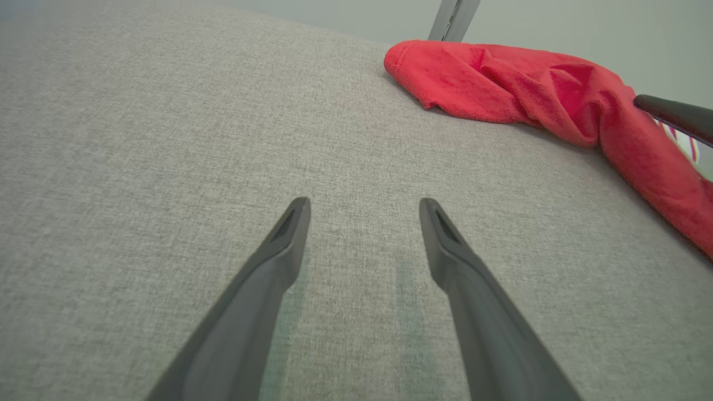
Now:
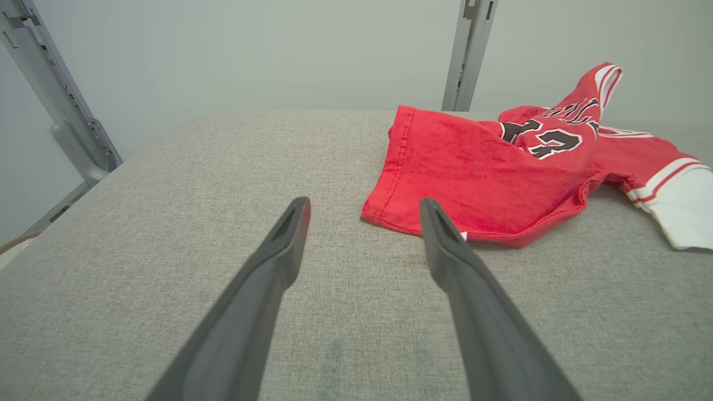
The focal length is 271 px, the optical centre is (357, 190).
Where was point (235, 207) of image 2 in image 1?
[96, 121]
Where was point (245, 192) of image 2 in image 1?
[120, 101]
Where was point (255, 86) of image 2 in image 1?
out of view
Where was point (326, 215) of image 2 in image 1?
[239, 154]
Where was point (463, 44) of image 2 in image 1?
out of view
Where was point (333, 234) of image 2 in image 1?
[244, 184]
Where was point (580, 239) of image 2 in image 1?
[573, 233]
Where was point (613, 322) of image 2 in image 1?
[605, 351]
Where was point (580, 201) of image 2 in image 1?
moved
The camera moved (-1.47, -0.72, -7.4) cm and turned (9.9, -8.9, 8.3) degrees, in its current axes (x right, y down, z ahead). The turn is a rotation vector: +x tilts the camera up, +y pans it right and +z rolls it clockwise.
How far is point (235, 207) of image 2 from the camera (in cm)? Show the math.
In image 1: (96, 121)
Lens distortion: too large to triangulate
Depth ~ 24.2 cm
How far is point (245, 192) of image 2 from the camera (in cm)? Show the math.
In image 1: (120, 101)
Lens distortion: too large to triangulate
Depth ~ 25.7 cm
